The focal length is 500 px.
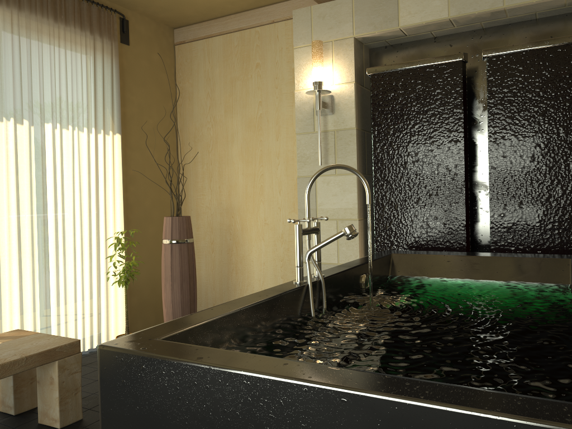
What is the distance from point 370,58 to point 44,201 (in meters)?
2.47

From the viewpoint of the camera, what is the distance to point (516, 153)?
9.47 ft

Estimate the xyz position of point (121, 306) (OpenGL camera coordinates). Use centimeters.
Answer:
(-129, -78, -388)

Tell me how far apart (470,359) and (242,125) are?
3186 millimetres

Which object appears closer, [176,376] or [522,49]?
[176,376]

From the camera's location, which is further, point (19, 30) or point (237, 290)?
point (237, 290)

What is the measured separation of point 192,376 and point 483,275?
193 centimetres

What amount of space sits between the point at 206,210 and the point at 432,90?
7.23 ft

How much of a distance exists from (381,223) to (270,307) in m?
1.81

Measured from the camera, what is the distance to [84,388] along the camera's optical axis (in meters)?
2.90

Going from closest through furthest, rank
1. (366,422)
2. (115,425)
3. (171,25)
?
(366,422)
(115,425)
(171,25)

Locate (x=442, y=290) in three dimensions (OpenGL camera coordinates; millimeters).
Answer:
(712, -382, -2260)

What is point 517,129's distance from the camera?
2.88m

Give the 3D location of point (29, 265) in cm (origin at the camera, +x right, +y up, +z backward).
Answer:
(-167, -38, -323)

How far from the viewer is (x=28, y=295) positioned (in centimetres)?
319

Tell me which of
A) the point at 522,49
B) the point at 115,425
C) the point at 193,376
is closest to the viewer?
the point at 193,376

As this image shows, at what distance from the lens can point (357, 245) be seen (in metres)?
3.37

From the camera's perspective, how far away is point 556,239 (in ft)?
9.18

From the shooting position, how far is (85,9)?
143 inches

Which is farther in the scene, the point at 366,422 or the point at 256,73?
the point at 256,73

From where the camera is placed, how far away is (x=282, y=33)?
3971 mm

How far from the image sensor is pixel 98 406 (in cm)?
263

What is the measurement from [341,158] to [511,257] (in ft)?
4.31
